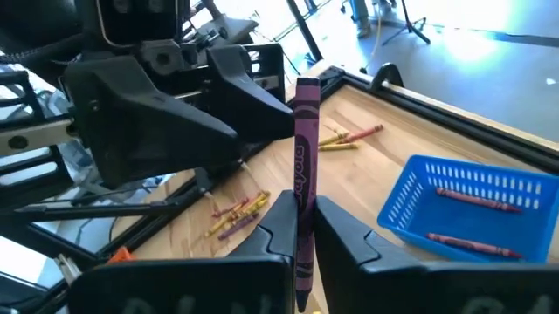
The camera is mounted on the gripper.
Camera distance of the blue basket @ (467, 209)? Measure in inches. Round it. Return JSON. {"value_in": 14}
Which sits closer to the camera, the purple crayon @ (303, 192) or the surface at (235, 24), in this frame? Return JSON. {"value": "purple crayon @ (303, 192)"}
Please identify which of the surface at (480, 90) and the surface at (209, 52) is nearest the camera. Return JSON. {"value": "surface at (209, 52)"}
